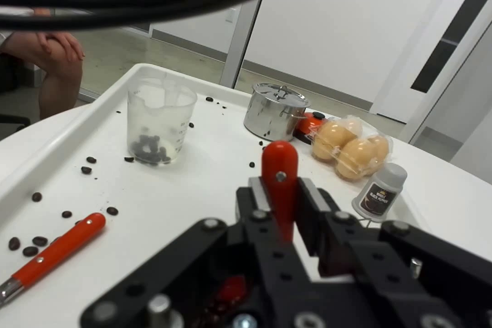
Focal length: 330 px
The true length of the grey-capped pepper shaker, not its pixel size, is 3.0 inches.
In the comparison between the grey-capped pepper shaker and the spoon, the closer to the camera is the spoon.
